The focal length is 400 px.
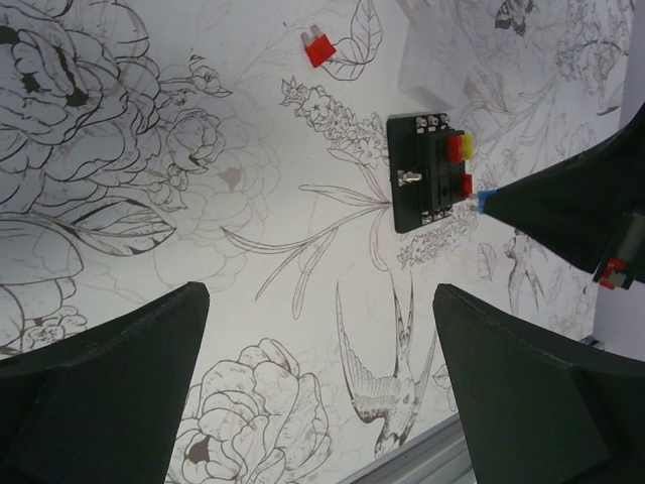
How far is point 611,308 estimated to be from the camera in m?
0.660

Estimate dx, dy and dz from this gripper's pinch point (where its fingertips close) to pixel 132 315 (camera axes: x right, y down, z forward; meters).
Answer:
(-0.047, 0.002, -0.041)

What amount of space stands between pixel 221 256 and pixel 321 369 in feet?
0.371

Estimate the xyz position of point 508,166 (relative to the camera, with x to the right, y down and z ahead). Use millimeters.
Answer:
(191, -79, 404)

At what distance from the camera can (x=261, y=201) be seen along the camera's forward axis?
0.743ft

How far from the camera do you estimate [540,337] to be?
0.294 ft

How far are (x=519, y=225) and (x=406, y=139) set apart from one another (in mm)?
99

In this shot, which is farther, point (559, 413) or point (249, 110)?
point (249, 110)

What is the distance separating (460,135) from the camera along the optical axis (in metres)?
0.297

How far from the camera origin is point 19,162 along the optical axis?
0.155 m

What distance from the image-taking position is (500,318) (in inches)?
4.07

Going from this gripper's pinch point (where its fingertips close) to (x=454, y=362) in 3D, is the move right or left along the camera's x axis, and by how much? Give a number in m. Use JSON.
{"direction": "right", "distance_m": 0.049}

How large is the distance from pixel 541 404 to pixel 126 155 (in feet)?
0.599

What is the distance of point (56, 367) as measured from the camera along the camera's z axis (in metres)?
0.071

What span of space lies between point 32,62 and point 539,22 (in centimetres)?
45.5

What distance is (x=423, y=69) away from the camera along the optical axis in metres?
0.301

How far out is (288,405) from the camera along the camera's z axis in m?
0.258

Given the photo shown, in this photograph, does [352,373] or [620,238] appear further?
[352,373]

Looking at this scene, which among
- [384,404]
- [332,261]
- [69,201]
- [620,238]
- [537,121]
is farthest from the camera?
[537,121]

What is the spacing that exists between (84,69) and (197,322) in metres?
0.118

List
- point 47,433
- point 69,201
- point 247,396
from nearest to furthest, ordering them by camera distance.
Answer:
point 47,433, point 69,201, point 247,396

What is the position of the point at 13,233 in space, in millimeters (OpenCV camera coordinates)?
(-124, -4, 157)

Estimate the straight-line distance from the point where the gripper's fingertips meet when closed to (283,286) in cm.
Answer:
9.6

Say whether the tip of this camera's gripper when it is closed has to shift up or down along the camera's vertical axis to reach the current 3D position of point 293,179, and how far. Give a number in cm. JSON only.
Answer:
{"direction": "up", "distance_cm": 5.6}

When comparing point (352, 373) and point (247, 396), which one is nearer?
point (247, 396)

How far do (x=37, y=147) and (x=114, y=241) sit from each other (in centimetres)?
4.8

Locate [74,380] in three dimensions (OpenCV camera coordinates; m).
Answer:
(-0.047, 0.026, 0.073)
